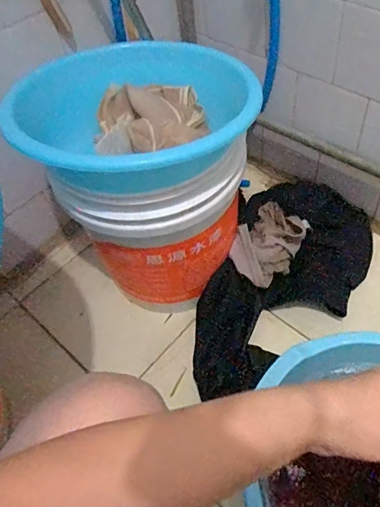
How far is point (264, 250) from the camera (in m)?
0.803
